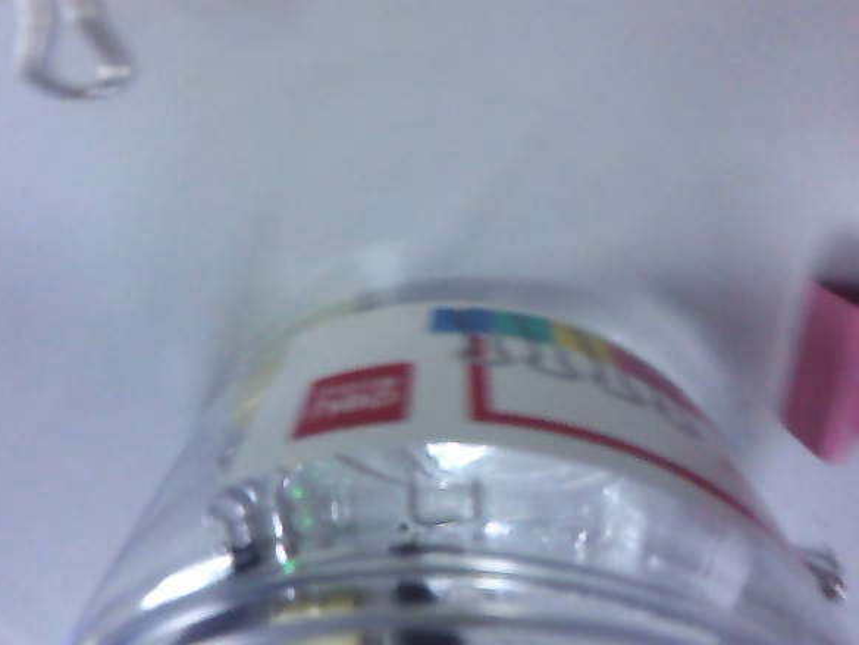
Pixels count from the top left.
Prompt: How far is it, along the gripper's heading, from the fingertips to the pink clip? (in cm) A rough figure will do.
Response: about 2 centimeters

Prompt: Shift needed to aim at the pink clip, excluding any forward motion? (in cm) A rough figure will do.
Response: right by 7 centimeters, up by 2 centimeters

